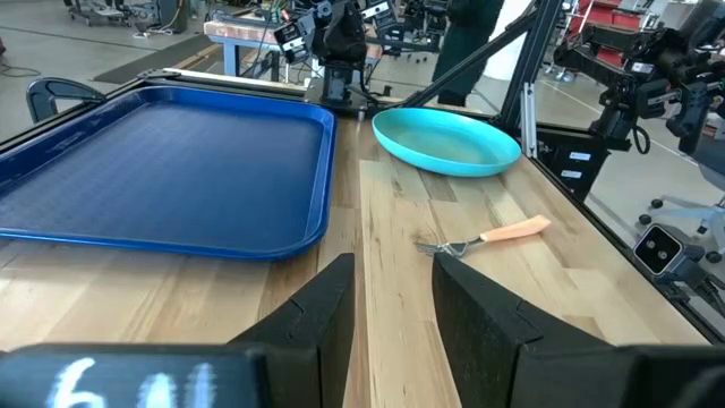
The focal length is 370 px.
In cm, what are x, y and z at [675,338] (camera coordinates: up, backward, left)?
(-12.0, -33.2, -28.4)

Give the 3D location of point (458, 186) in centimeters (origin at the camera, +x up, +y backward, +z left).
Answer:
(3.0, -53.6, -13.6)

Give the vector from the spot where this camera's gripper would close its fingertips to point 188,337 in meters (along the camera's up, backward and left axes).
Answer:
(-0.075, -0.155, 0.138)

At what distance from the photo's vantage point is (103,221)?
0.354 metres

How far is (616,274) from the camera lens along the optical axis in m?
0.404

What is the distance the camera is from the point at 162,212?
380 millimetres

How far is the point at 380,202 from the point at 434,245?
97mm

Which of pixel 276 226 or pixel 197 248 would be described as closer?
pixel 197 248

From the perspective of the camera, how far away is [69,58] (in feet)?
12.097

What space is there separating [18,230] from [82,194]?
0.097 m

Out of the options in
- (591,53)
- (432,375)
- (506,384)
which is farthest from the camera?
(591,53)

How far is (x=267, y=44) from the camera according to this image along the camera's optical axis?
5.424 ft

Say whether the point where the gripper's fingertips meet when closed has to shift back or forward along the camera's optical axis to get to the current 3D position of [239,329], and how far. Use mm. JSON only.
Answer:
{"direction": "forward", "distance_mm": 166}

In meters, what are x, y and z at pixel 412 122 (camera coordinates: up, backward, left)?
(0.161, -0.703, -0.092)

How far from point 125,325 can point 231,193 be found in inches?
7.75

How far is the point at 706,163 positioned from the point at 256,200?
3.055 meters

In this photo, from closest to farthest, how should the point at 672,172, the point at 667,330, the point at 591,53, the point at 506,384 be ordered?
1. the point at 506,384
2. the point at 667,330
3. the point at 591,53
4. the point at 672,172

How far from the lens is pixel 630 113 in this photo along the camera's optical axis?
2.539ft

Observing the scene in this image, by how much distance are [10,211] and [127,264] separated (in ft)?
0.472

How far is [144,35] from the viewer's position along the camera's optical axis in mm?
4821

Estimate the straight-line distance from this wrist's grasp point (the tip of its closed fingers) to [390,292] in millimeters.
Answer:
230

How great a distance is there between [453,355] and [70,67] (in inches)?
181.52

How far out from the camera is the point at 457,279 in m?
0.086

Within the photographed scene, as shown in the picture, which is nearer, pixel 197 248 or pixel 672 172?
pixel 197 248

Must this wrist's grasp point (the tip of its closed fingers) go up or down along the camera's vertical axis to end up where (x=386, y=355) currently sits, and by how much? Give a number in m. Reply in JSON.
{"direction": "down", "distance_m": 0.092}

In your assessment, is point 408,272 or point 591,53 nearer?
point 408,272

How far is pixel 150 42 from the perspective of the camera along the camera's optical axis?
15.098 feet
